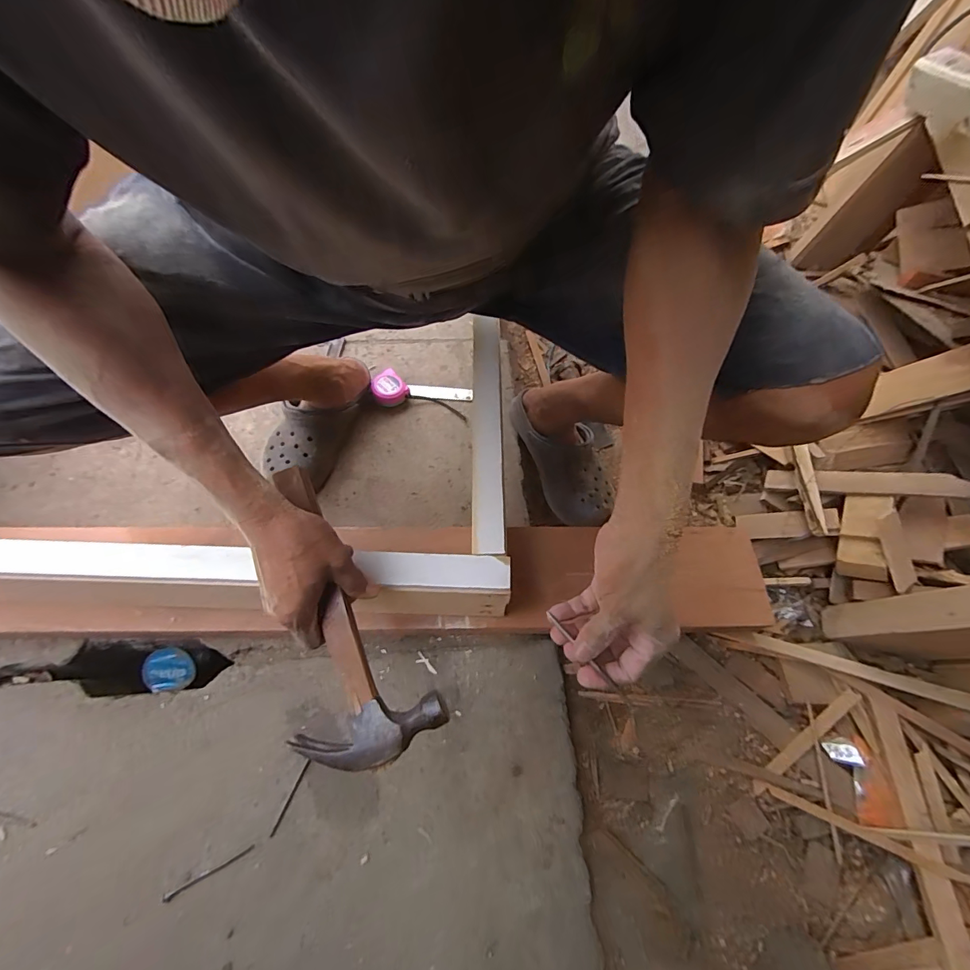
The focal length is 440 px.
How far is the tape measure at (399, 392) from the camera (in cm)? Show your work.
Edge pixels: (372, 376), (471, 401)
Real span ≈ 19.5 cm
Span in the image = √((471 - 372)² + (401 - 376)²) = 102 px
Depth = focal length × real span / span in the image = 440 × 19.5 / 102 = 84.1 cm
